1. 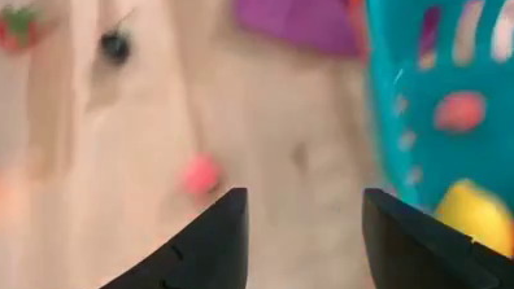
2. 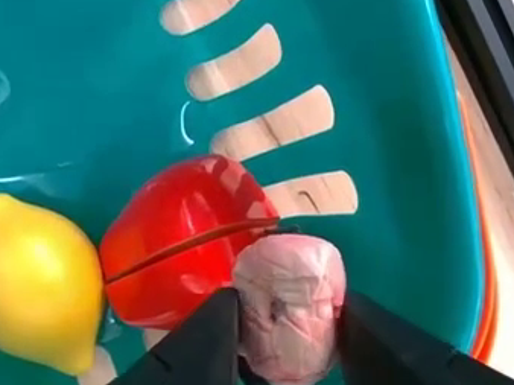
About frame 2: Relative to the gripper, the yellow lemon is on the left.
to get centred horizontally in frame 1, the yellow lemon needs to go left.
